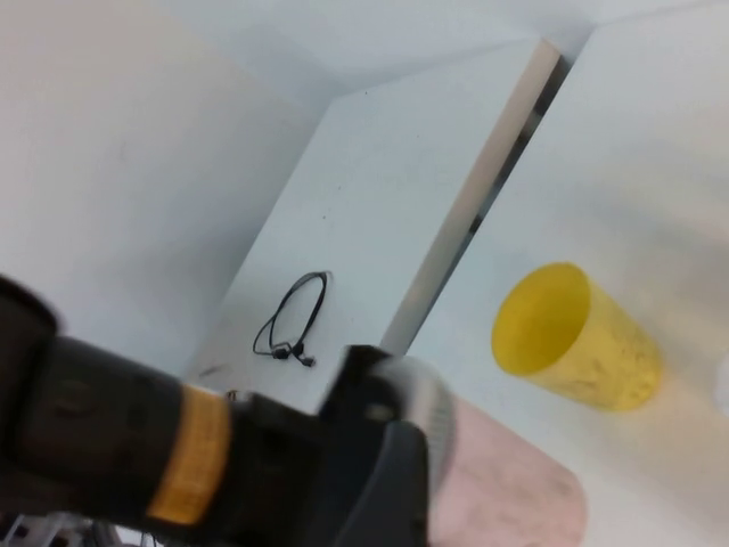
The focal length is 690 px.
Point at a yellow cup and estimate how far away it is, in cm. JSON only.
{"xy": [563, 336], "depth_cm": 45.9}
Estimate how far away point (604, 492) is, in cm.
43.2
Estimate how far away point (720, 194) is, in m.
0.476
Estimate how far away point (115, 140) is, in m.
1.300
